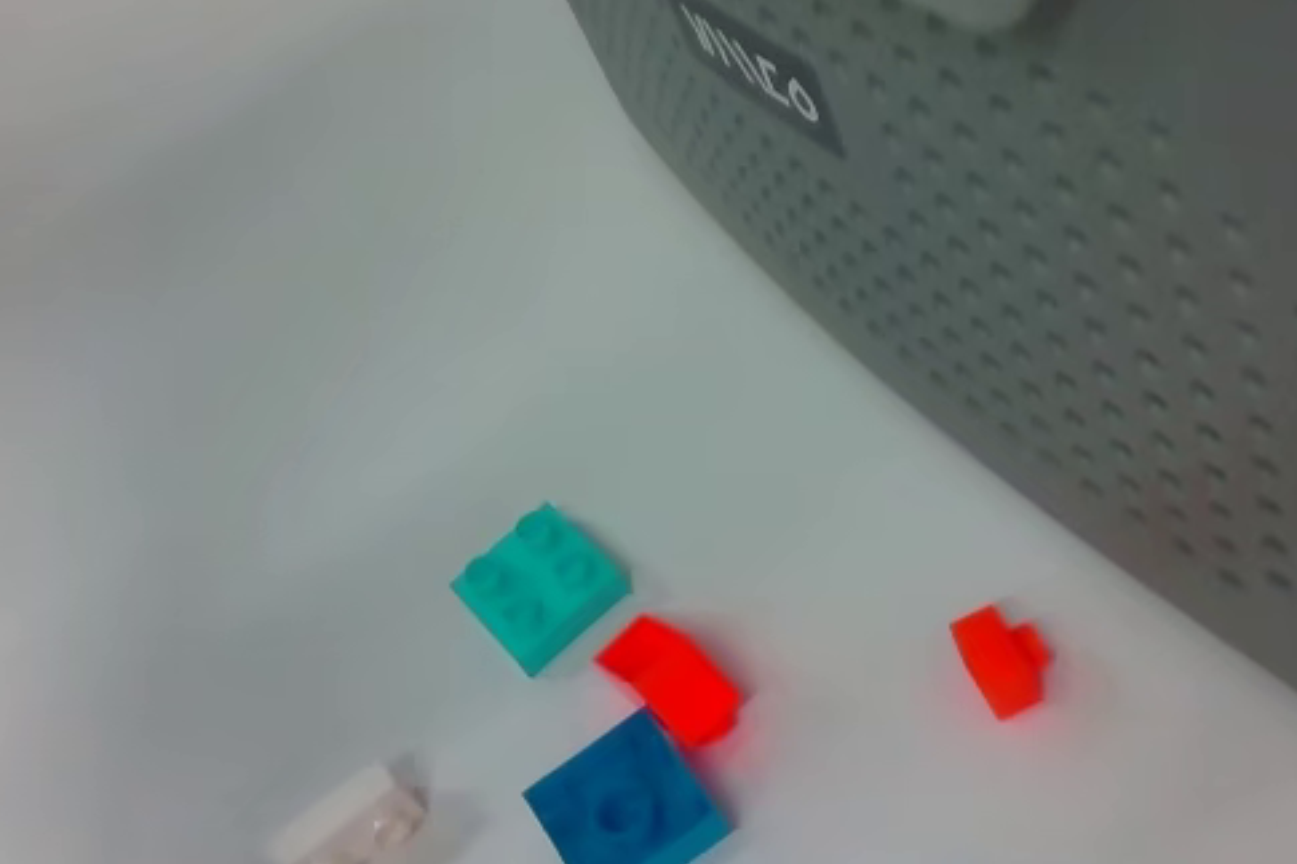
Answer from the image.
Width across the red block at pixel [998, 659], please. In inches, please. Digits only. 0.6
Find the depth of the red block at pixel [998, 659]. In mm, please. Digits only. 313
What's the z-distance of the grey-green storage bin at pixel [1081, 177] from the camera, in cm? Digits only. 22.3
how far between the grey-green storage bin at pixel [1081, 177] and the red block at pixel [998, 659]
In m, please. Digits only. 0.119
